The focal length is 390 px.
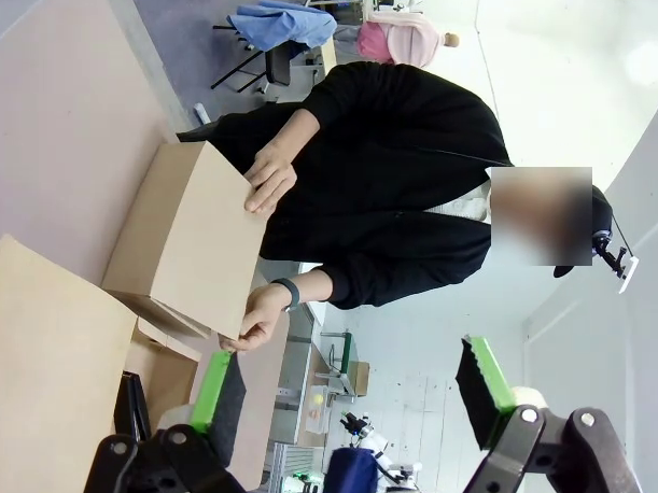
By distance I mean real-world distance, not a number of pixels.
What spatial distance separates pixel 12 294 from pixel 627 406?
9.096 ft

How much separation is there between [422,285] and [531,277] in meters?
3.252

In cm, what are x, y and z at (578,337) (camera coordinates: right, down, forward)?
(203.6, 73.2, 267.0)

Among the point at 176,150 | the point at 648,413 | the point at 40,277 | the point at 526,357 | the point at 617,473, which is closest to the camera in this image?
the point at 617,473

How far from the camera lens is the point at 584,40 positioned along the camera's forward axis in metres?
2.503

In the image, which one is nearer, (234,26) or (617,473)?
(617,473)

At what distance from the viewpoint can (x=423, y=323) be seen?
4.010 metres

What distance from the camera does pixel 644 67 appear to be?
92.93 inches

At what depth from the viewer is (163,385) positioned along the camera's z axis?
1.805 feet

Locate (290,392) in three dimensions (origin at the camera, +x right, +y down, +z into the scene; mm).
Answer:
(-217, 812, 2067)

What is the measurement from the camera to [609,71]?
2.559 m

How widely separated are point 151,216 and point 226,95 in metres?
1.913

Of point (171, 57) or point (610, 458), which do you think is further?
point (171, 57)

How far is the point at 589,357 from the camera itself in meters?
2.413

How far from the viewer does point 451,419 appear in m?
3.410

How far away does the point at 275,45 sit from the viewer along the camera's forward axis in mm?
1884

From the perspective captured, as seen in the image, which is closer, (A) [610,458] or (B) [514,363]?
(A) [610,458]

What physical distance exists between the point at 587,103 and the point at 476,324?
2.485m

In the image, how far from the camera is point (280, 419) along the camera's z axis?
1982 mm

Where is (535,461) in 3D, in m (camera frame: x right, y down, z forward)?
(0.056, 0.058, 0.084)

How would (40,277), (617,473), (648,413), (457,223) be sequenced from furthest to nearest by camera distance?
1. (648,413)
2. (457,223)
3. (40,277)
4. (617,473)

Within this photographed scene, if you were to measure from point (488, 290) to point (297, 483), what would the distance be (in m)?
2.682

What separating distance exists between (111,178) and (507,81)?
3.426 meters
